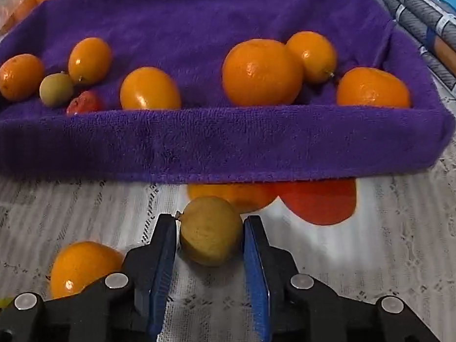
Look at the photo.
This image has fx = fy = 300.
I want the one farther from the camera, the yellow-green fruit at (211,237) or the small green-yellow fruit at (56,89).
small green-yellow fruit
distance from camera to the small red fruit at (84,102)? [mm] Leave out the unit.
161
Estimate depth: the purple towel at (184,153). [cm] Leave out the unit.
13.4
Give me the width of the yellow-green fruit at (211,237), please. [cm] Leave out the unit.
2.4
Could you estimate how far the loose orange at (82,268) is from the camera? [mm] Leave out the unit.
98
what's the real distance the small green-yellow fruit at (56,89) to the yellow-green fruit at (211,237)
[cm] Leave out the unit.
15.0
